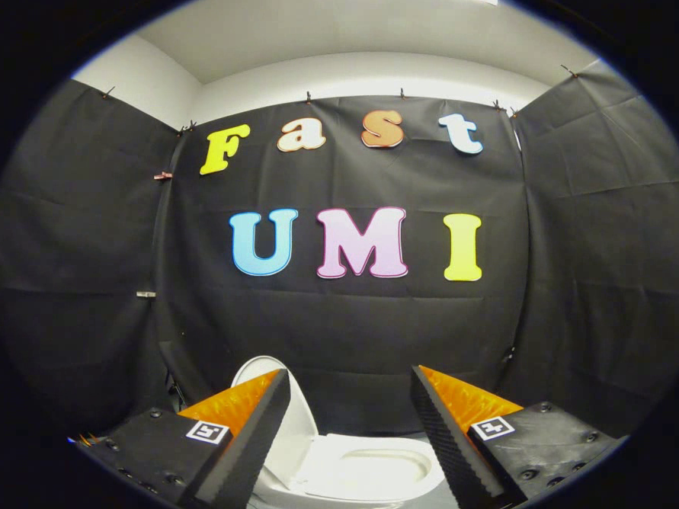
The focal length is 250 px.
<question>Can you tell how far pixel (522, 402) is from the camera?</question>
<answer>688 mm from the camera.</answer>
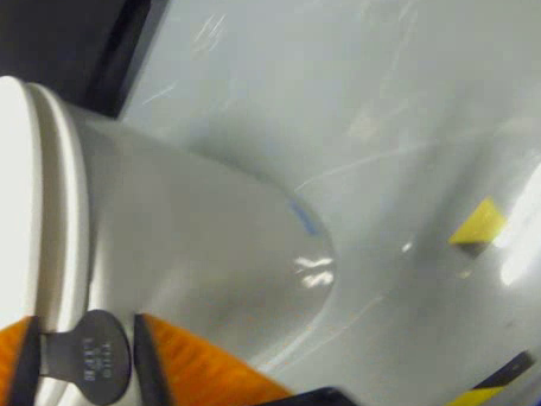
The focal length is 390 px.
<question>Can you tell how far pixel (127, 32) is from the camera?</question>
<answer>752 mm from the camera.</answer>
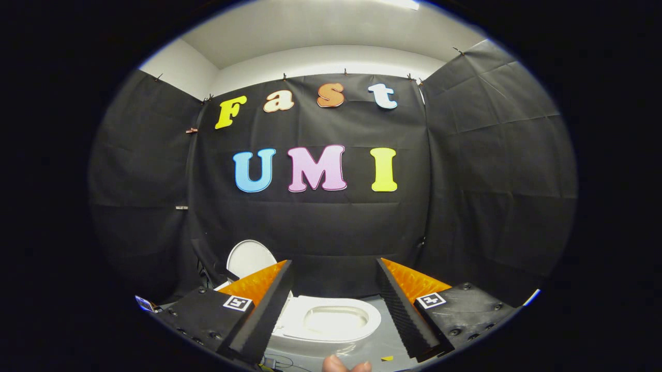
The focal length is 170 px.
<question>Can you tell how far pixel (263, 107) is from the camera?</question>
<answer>1054 mm from the camera.</answer>
